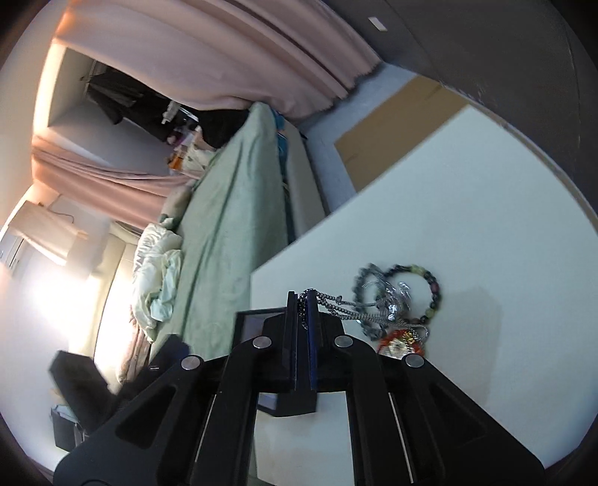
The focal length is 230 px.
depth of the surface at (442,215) 192 millimetres.
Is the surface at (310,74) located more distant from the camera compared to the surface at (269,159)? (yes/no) Yes.
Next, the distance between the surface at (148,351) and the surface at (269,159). 1336 millimetres.
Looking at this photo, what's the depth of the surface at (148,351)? 1087 millimetres.
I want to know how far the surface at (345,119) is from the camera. 1293 millimetres.
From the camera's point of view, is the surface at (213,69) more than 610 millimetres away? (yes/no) Yes.
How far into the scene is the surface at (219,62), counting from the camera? 1090 millimetres.
